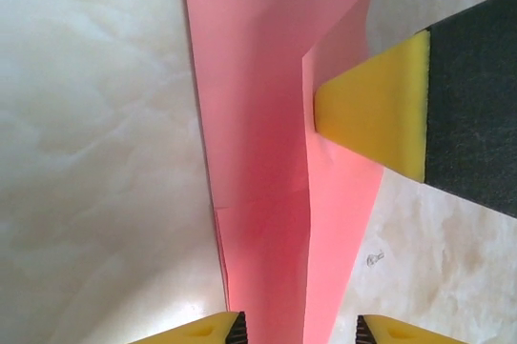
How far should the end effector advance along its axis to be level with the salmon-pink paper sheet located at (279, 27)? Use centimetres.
Approximately 9.0 cm
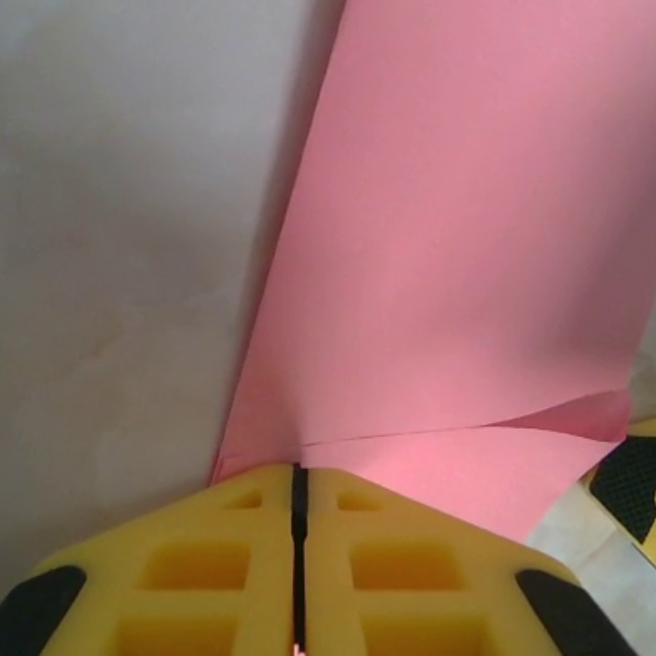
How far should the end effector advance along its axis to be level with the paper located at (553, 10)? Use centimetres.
Approximately 3.9 cm
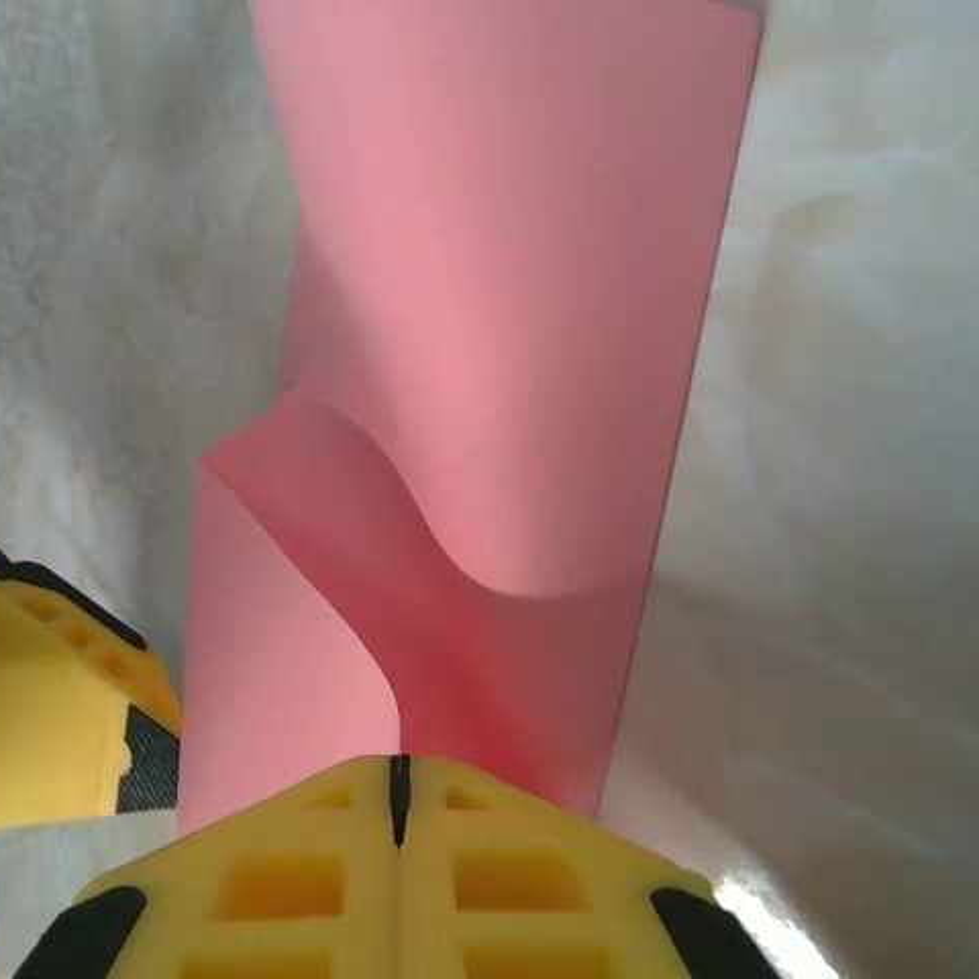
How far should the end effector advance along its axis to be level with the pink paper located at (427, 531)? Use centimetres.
Approximately 5.0 cm
